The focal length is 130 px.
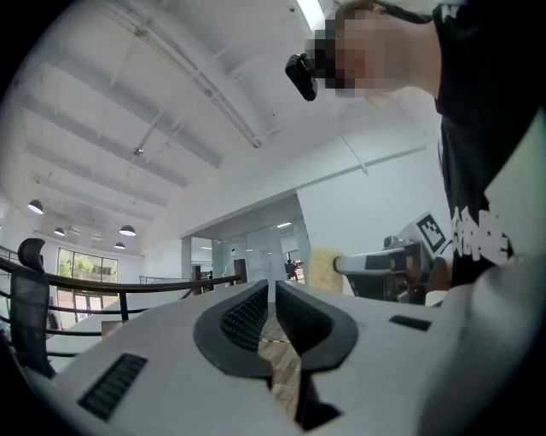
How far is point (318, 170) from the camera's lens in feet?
6.173

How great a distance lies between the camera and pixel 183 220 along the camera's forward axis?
3329 millimetres

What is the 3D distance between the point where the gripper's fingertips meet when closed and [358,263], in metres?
0.111

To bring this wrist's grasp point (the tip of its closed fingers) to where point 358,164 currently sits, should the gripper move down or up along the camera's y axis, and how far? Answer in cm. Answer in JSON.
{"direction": "up", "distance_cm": 84.3}

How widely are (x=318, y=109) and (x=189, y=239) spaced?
501.6 cm

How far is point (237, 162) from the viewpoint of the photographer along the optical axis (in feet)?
9.178

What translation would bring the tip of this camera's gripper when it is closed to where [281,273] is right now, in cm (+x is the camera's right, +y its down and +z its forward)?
(29.6, 173.7, 377.9)

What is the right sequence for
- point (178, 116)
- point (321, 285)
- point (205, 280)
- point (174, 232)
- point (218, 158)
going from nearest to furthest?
point (321, 285) → point (205, 280) → point (178, 116) → point (218, 158) → point (174, 232)

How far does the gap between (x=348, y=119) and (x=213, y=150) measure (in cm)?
299.5

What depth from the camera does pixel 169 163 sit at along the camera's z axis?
2823mm

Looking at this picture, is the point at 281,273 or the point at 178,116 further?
the point at 281,273

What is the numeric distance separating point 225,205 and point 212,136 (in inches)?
61.93

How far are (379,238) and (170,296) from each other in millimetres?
3838

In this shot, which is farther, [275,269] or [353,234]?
[275,269]

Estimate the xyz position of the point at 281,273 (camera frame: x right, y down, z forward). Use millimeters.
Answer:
(278, 1797, 3903)

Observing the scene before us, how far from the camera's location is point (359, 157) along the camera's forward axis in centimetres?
165.2

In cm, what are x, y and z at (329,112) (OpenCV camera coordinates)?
(106.1, -194.8, 188.0)

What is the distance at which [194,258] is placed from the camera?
4481 mm

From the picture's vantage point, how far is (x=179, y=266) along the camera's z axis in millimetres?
3326

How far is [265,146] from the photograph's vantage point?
2533 mm

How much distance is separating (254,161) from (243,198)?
85.2cm

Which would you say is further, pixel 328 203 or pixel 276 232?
pixel 276 232

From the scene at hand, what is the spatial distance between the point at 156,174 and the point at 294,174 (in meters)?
3.772

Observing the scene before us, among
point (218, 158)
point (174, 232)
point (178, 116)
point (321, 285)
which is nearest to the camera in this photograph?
point (321, 285)

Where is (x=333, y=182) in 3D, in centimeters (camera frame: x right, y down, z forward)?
(92.0, -53.2, 181.3)

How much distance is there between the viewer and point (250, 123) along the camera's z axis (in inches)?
80.74

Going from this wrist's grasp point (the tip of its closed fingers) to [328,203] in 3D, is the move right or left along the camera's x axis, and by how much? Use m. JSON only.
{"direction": "right", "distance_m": 0.814}
